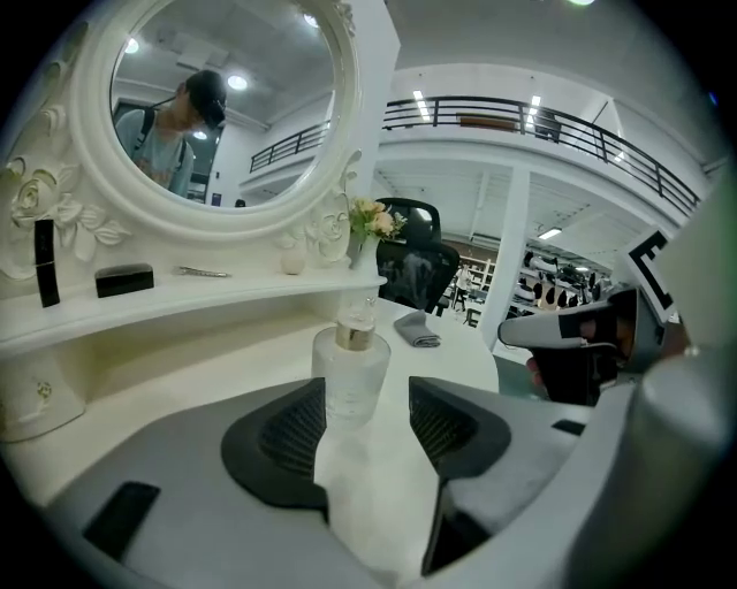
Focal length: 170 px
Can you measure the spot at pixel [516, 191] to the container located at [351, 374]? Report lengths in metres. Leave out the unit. 2.515
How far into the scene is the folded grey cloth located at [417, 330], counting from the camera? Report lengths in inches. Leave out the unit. 13.0
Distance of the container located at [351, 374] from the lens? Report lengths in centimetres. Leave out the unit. 11.4
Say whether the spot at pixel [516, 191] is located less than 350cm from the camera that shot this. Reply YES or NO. YES
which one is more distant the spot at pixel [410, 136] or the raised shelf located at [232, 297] spot at pixel [410, 136]
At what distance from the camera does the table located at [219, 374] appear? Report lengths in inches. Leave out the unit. 5.9
